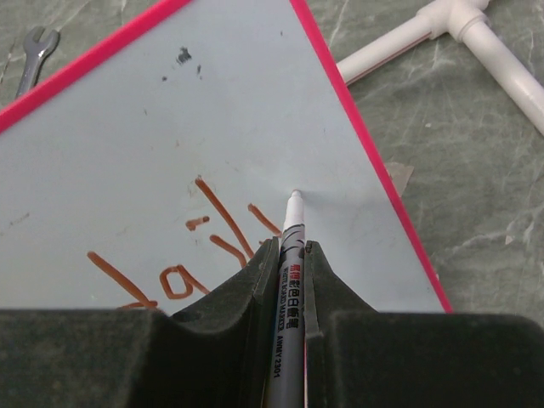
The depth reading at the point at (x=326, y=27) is 42.4 centimeters.
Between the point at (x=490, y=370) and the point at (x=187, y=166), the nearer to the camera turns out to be the point at (x=490, y=370).
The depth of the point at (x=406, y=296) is 24.7 centimeters.
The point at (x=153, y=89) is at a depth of 14.8 centimeters.
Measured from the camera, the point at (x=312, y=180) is 18.5 centimeters away.
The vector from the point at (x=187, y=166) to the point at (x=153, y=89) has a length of 3.5 centimeters.
